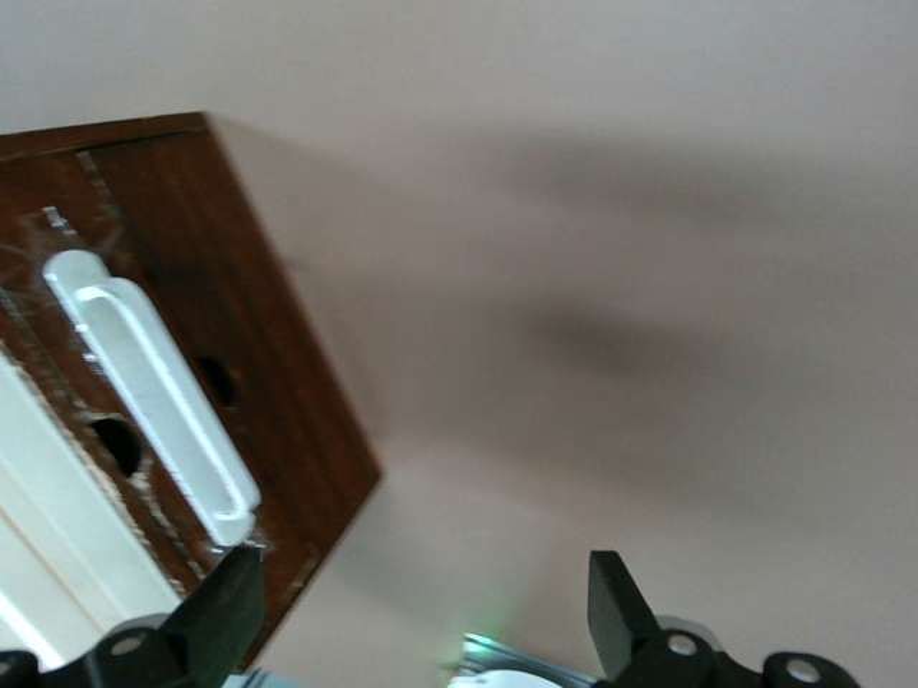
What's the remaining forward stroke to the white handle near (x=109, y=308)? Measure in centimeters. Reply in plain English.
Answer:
17.2 cm in the pointing direction.
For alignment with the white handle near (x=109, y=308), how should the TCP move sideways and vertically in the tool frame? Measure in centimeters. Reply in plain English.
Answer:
The offset is 19.4 cm left and 5.0 cm up.
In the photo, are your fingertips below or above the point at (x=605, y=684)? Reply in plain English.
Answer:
In the photo, the fingertips are above the point at (x=605, y=684).
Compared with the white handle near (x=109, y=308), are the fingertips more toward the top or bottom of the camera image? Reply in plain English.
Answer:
The fingertips are nearer the bottom of the camera image than the white handle near (x=109, y=308).
